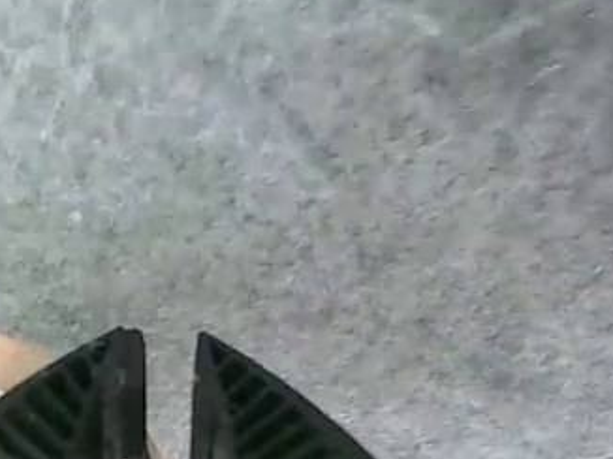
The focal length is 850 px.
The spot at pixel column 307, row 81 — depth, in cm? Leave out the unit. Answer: 18.2
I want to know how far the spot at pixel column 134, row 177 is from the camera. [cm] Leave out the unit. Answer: 19.4
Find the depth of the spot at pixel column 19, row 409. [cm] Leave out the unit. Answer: 10.9
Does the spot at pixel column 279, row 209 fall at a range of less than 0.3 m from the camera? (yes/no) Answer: Yes.
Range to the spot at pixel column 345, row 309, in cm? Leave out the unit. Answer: 21.5
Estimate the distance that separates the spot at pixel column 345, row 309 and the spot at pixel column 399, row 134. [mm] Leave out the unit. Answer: 50
